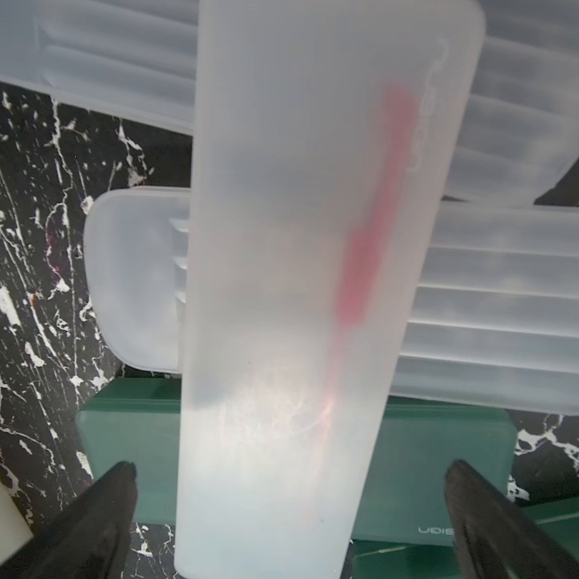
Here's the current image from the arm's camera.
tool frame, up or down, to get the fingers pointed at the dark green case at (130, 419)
It's down.
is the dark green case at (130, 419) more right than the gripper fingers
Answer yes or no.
No
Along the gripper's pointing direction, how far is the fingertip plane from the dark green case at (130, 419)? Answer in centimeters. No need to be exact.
Still 5 cm.
